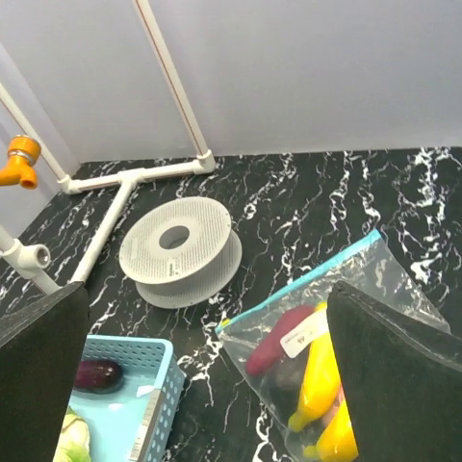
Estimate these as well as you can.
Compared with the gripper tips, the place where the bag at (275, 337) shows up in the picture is lower.
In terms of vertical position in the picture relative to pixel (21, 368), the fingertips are further up.
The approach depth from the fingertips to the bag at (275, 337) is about 153 millimetres.
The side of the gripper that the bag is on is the right.
